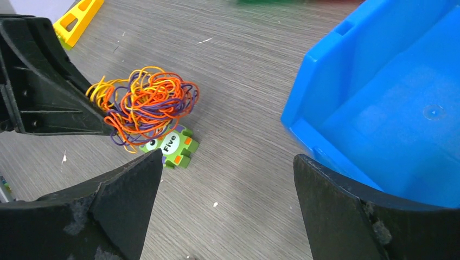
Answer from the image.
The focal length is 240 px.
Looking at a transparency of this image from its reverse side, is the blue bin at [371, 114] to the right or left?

left

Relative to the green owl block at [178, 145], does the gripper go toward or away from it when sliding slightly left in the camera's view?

toward

